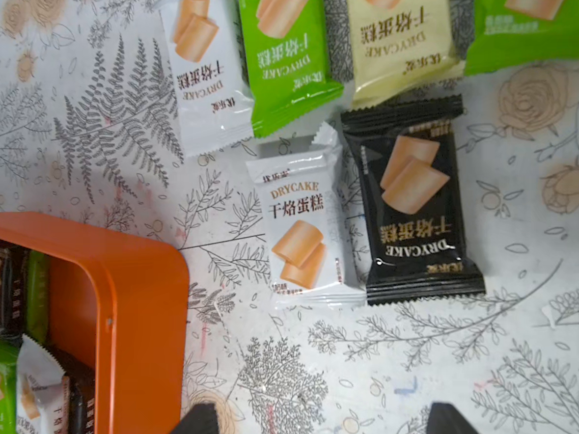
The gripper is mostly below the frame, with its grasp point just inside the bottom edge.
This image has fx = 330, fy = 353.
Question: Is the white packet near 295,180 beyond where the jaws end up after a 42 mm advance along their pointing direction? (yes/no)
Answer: Yes.

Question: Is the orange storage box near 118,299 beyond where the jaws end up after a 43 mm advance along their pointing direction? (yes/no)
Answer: Yes.

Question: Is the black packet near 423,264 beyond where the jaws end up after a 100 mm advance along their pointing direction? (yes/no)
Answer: No.

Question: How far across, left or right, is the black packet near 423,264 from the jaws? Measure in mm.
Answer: Probably 45 mm to the right.

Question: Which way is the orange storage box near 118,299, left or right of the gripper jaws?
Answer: Pretty sure it's left.

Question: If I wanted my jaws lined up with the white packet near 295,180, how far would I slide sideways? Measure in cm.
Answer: Best guess: 1.5 cm to the left.

